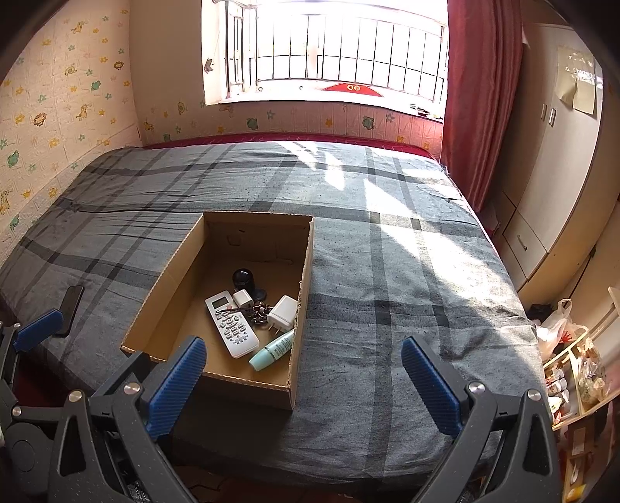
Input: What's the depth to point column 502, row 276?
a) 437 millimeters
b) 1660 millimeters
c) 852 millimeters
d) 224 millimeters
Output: a)
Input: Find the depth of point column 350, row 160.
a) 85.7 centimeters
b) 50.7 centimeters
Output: a)
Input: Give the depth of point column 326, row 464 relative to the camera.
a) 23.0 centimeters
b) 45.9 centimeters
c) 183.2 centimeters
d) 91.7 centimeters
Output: a)
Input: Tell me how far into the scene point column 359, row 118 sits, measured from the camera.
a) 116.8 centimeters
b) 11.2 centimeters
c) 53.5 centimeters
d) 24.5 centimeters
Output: a)
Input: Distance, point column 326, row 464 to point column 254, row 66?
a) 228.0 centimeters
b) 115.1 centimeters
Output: a)
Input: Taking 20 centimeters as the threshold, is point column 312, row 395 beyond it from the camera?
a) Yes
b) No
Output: a)
